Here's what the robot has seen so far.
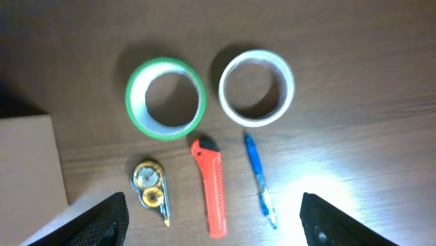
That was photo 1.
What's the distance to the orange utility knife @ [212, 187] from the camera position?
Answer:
Roughly 0.297 meters.
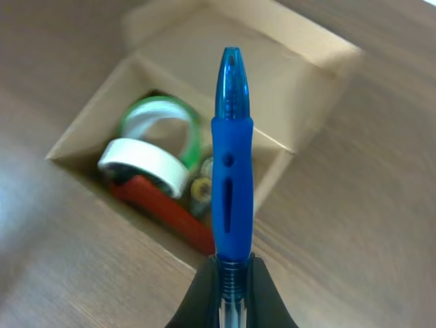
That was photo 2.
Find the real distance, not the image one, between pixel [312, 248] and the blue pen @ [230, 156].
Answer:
Roughly 0.296 meters.
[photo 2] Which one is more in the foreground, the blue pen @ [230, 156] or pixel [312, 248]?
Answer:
The blue pen @ [230, 156].
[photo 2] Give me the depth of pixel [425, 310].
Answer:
Roughly 0.315 meters.
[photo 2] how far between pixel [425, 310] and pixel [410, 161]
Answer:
Roughly 0.172 meters.
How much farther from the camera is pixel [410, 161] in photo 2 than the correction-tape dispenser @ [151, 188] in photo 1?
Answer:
0.055 meters.
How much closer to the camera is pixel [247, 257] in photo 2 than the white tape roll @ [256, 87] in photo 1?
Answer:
0.206 meters.
